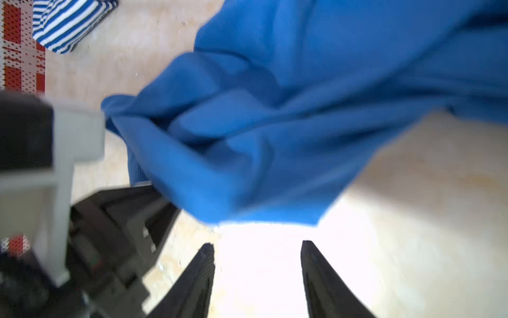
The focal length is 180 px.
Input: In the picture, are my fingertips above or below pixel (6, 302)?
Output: above
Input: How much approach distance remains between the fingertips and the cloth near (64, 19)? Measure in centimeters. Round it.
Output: 25
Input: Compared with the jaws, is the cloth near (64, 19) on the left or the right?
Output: left
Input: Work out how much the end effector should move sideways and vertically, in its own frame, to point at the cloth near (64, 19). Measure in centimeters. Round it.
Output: 27 to the left, 14 up
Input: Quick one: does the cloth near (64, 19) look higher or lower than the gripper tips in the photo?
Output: higher
